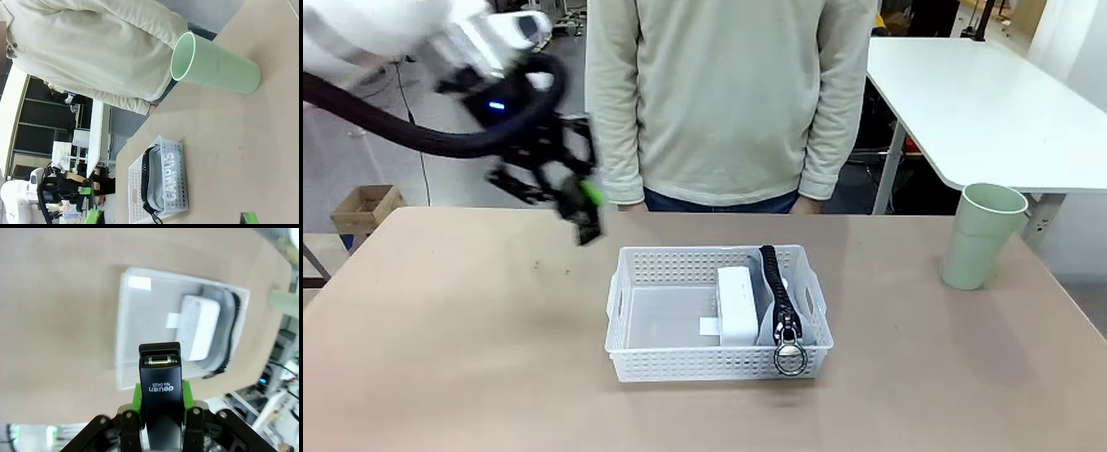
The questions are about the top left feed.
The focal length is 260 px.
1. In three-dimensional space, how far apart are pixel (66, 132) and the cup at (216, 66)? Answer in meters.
Approximately 5.002 m
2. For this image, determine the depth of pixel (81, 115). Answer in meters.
Approximately 4.903 m
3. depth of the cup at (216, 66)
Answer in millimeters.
Approximately 374 mm
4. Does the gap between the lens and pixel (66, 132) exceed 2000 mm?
Yes
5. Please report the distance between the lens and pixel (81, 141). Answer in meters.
Approximately 4.492 m
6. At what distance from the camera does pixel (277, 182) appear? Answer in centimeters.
Approximately 35.3 cm
